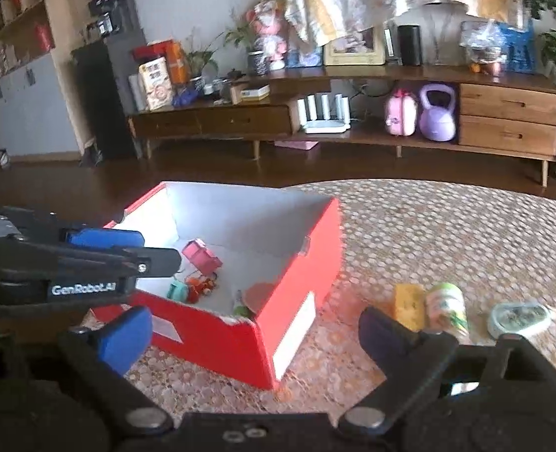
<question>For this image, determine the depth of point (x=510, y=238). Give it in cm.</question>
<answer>47.6 centimetres</answer>
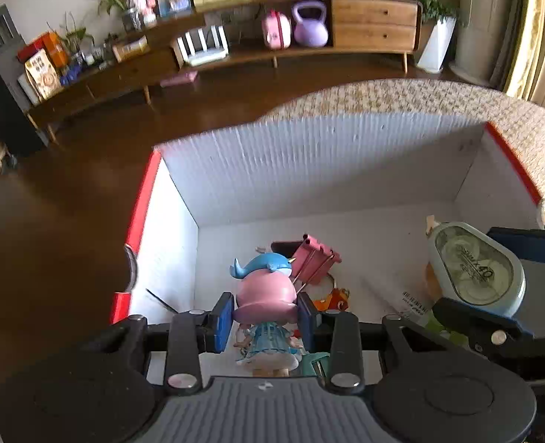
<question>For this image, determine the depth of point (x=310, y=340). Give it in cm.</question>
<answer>9.8 centimetres</answer>
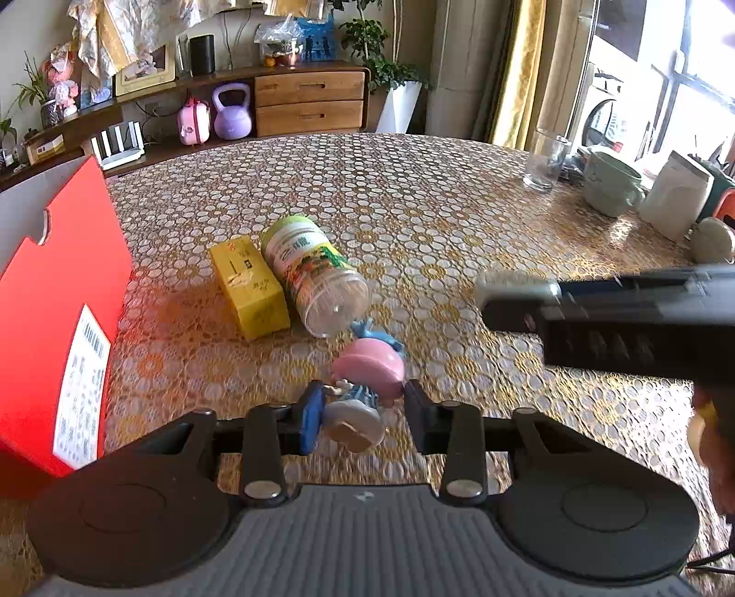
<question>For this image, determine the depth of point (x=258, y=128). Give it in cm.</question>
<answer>134.6 centimetres</answer>
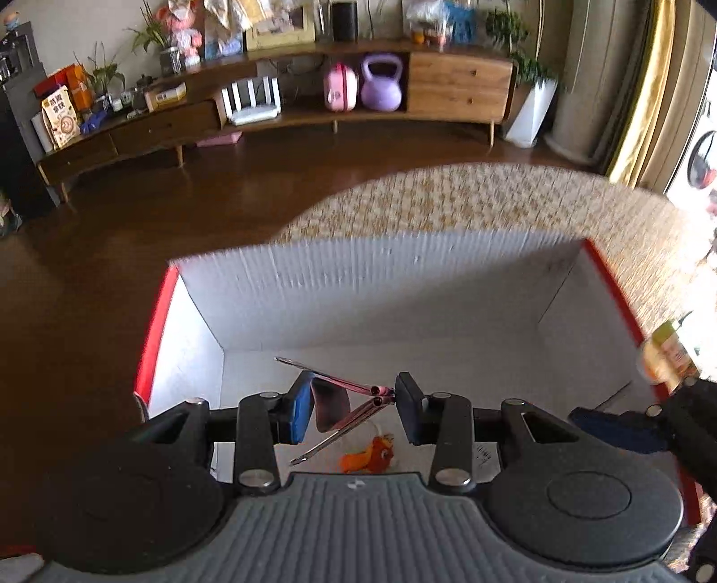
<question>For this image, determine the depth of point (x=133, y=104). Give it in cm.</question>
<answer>112.6 centimetres</answer>
